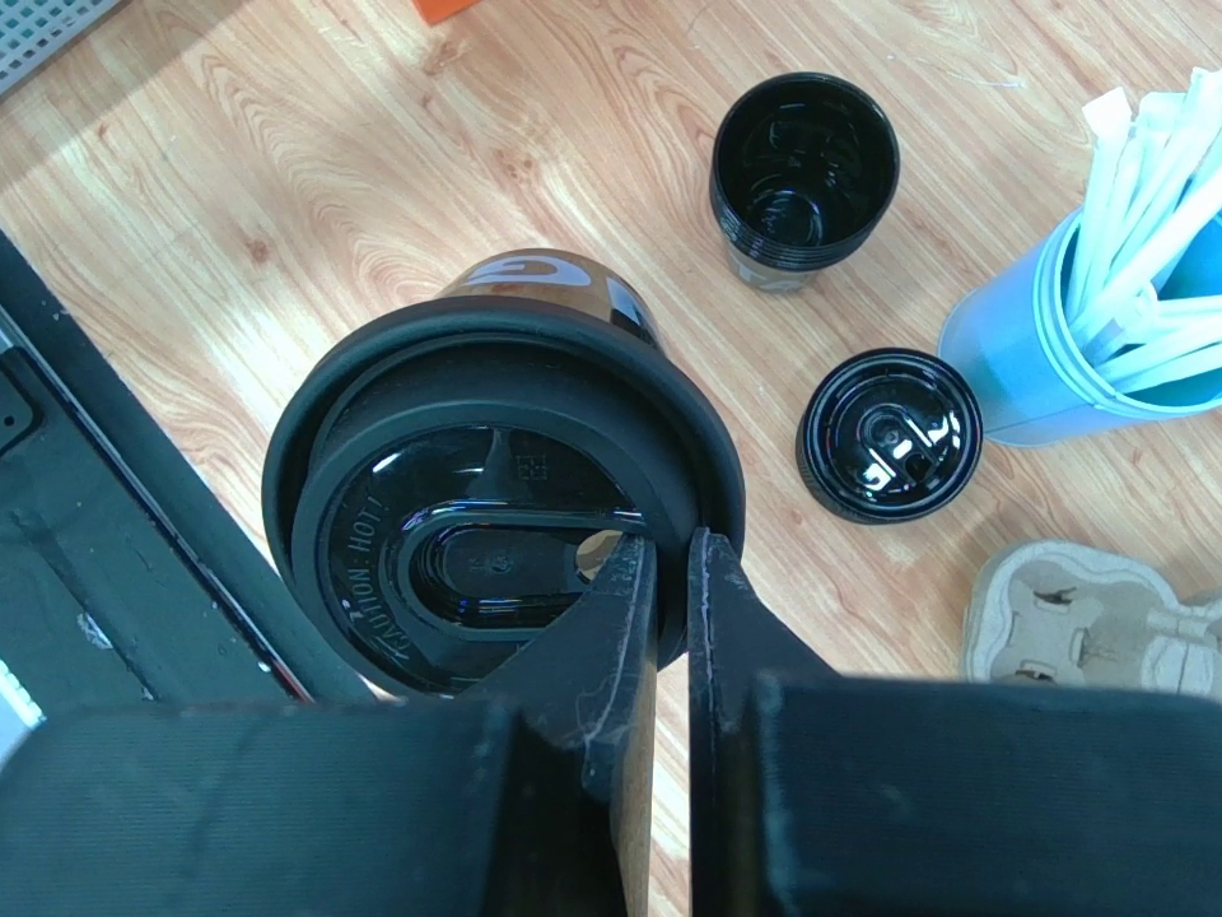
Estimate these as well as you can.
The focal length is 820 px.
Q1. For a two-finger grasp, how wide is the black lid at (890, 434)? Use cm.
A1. 9.1 centimetres.

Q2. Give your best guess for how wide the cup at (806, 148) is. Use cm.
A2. 9.5 centimetres.

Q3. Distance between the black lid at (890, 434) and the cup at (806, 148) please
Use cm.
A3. 16.0 centimetres.

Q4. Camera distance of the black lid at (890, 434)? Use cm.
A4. 42.9 centimetres.

